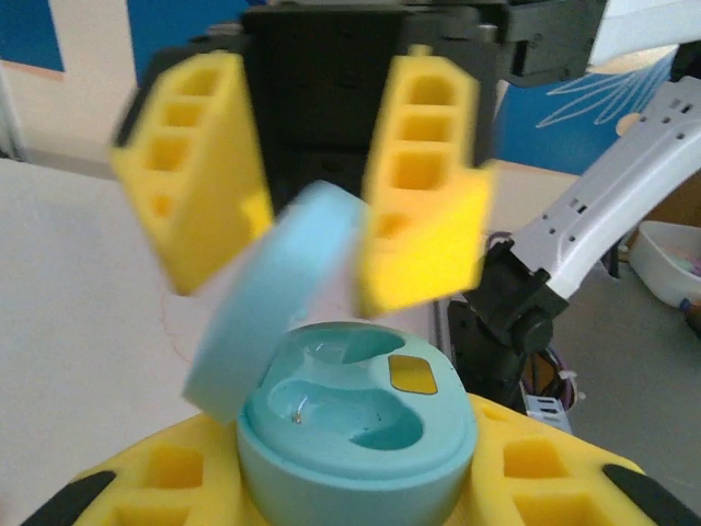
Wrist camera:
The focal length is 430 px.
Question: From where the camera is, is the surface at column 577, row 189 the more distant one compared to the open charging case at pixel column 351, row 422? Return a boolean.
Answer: true

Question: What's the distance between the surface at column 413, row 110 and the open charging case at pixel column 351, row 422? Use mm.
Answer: 67

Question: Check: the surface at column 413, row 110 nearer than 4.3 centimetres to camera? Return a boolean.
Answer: false

